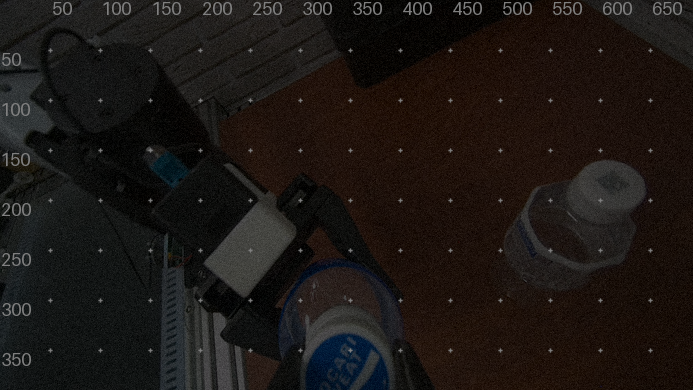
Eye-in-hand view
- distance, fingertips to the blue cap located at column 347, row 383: 1.6cm
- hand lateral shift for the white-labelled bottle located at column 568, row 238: right by 13.7cm
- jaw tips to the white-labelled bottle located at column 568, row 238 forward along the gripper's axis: 9.0cm
